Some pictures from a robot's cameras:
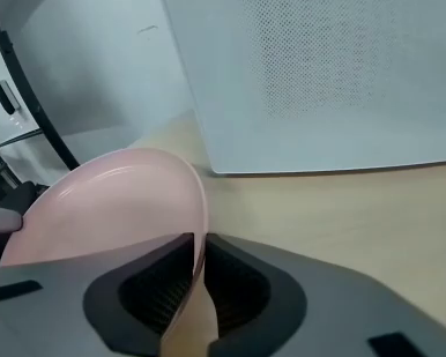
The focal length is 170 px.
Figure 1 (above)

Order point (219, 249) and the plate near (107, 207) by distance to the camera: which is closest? point (219, 249)
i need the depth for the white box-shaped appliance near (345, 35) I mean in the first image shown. about 83 mm
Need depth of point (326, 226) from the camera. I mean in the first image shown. about 153 mm
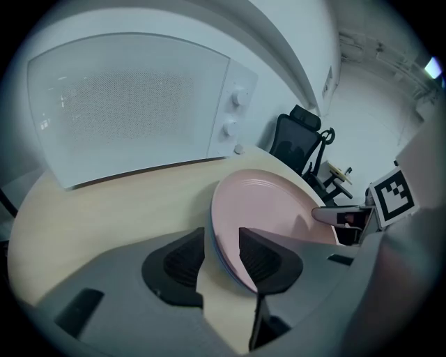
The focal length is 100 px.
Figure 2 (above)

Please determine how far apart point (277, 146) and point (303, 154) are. about 300 mm
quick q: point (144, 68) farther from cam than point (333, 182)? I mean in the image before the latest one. yep
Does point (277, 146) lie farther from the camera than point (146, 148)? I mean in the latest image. yep
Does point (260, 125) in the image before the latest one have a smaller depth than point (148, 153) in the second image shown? yep
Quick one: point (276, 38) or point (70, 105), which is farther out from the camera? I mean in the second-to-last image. point (70, 105)
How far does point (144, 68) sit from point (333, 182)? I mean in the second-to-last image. about 618 mm
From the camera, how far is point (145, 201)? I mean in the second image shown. about 158 mm
